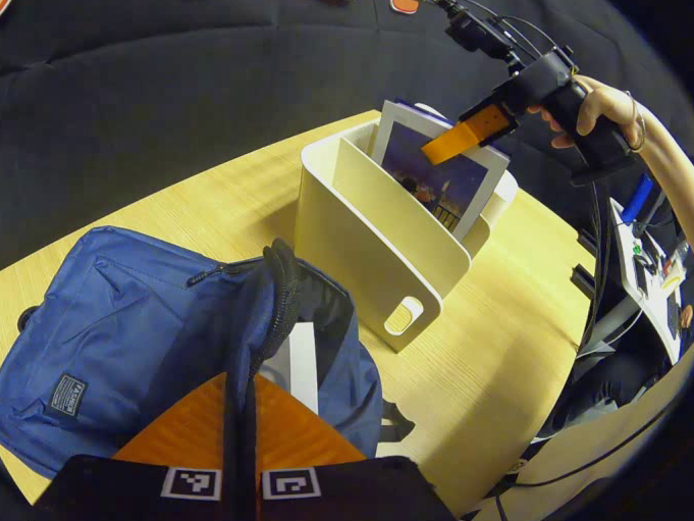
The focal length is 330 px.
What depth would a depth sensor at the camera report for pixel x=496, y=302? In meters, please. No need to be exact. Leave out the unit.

0.51

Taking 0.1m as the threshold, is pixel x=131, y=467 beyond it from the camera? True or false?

False.

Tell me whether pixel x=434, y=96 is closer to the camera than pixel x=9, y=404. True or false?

False.

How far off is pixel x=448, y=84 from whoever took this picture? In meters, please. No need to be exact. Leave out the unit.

0.89

